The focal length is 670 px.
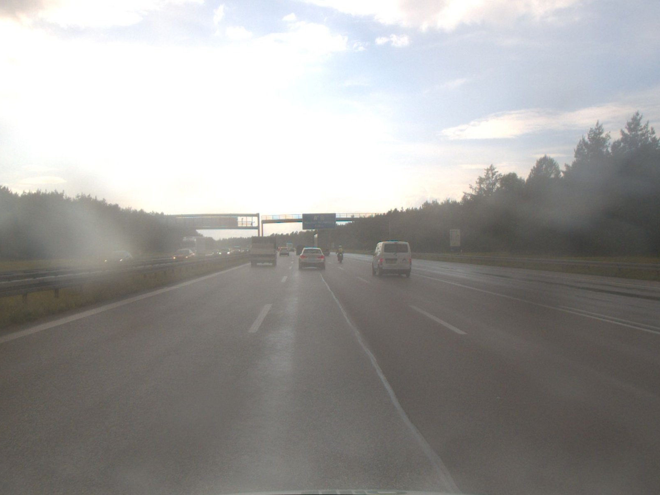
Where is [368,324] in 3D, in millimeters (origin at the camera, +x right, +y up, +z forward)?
(804, -1510, 13846)

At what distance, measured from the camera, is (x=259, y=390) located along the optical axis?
7113 millimetres

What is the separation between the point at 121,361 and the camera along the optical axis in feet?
29.9

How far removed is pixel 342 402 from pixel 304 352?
3.23 metres

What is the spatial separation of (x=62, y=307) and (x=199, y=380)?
9.52m

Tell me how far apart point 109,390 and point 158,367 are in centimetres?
124

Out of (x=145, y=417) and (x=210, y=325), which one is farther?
(x=210, y=325)

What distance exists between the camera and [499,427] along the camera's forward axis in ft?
19.2

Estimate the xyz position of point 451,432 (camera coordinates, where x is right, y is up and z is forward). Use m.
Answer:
(1.02, -1.49, 5.63)

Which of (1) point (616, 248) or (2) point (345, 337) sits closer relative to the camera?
(2) point (345, 337)

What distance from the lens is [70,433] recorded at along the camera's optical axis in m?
5.59

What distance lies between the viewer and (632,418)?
613cm

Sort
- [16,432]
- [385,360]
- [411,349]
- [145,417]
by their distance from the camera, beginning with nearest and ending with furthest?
1. [16,432]
2. [145,417]
3. [385,360]
4. [411,349]

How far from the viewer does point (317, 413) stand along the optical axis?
622cm

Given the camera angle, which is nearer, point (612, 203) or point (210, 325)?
point (210, 325)

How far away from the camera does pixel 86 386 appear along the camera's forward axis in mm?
7525

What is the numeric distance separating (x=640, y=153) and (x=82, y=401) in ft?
177

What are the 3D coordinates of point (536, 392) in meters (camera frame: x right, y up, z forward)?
(2.22, -1.49, 7.22)

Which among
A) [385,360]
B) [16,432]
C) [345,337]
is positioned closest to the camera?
[16,432]

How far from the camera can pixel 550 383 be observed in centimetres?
780

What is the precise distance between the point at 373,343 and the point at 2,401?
5793mm

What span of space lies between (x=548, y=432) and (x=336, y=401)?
211cm

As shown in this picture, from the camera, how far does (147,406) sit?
20.8 ft
